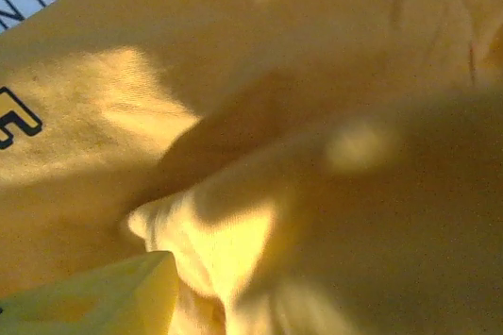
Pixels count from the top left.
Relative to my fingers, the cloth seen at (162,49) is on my left.
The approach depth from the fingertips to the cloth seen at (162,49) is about 56 mm.
